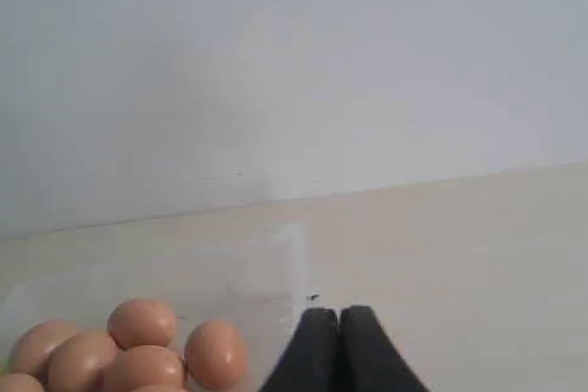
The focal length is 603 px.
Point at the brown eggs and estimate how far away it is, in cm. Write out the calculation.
Position in the image: (124, 386)
Opposite edges: (102, 385), (180, 360)
Size in the image = √((180 − 102)² + (385 − 360)²) = 82 px
True size ≈ 5.6 cm
Depth = focal length × true size ÷ size in the image = 603 × 5.6 ÷ 82 = 41.2 cm
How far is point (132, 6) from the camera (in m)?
0.612
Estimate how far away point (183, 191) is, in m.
0.716
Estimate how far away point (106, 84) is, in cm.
65.0
